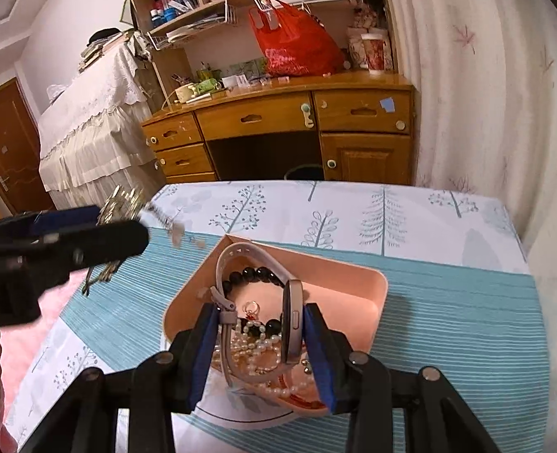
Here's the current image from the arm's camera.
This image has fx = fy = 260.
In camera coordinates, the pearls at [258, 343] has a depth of twenty-one centimetres.
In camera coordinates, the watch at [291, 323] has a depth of eleven centimetres.
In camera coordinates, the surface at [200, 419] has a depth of seventeen centimetres.
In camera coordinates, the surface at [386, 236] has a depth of twenty-nine centimetres.
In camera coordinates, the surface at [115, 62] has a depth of ninety-three centimetres.
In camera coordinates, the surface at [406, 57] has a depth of sixty-eight centimetres.
